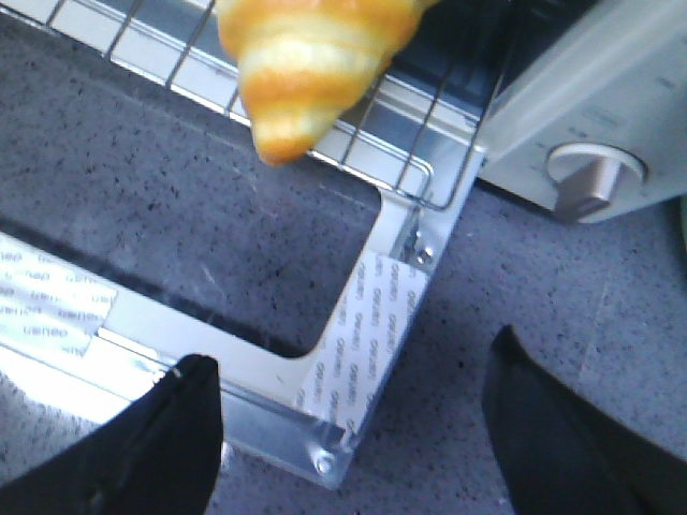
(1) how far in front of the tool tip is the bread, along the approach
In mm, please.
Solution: Around 76 mm
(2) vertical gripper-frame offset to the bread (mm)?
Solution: Up by 68 mm
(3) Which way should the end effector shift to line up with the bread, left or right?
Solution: Left
